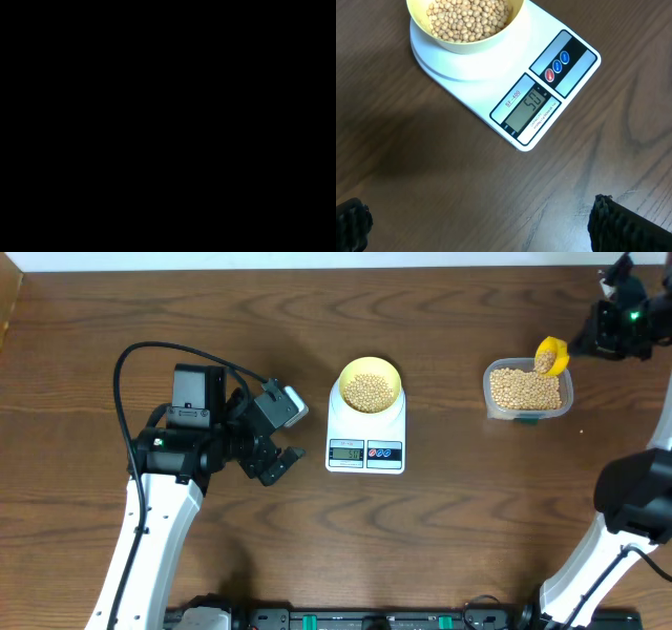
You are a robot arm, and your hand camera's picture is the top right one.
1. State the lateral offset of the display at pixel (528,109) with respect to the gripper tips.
0.055 m right
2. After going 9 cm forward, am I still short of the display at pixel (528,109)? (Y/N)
Y
